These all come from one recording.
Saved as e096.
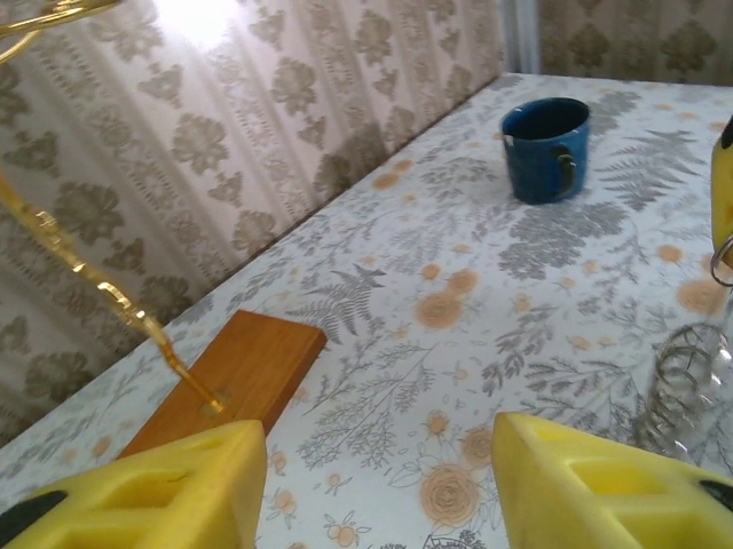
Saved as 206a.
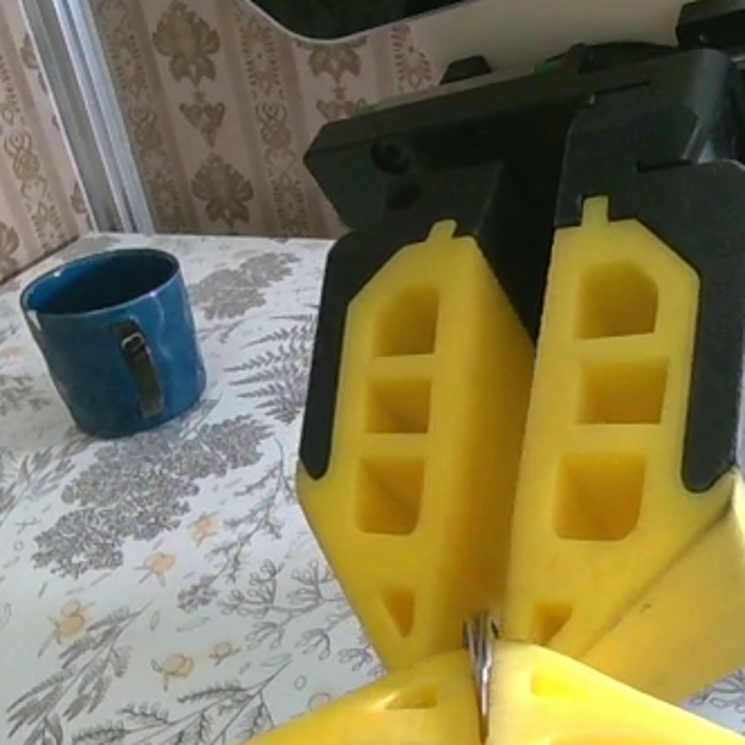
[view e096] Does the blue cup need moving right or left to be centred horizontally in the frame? left
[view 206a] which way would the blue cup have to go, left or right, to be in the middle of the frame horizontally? right
